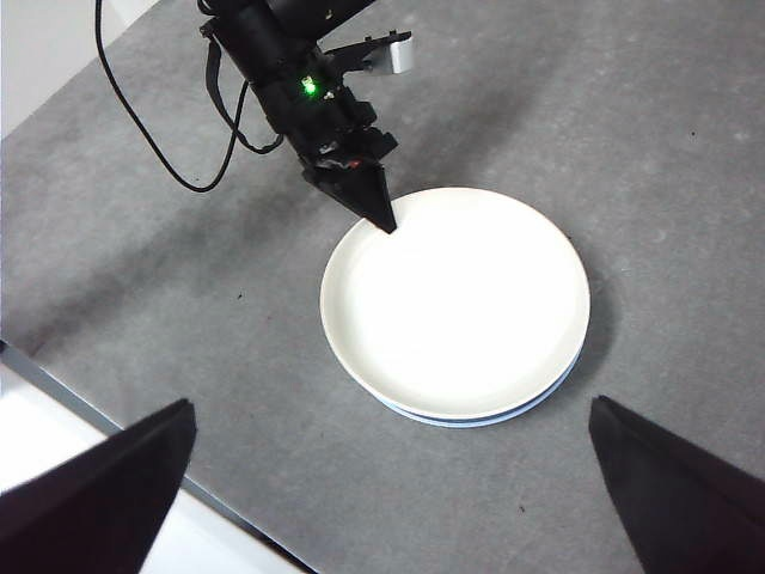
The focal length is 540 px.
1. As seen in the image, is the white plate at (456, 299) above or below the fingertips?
The white plate at (456, 299) appears above the fingertips in the image.
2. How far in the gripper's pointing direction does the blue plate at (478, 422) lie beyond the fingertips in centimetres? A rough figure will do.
About 23 cm along the axis.
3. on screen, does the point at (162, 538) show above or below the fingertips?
The point at (162, 538) appears below the fingertips in the image.
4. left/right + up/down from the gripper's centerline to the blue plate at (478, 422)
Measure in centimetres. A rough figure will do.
Move 6 cm to the right and 16 cm down.
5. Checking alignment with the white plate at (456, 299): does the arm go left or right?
Right, no doubt.
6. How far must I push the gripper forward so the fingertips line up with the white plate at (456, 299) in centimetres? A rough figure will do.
Close to 31 cm.
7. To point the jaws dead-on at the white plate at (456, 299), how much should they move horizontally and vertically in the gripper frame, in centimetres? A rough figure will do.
To center the white plate at (456, 299) on the tool axis, the gripper moves 5 cm to the right and 10 cm down.
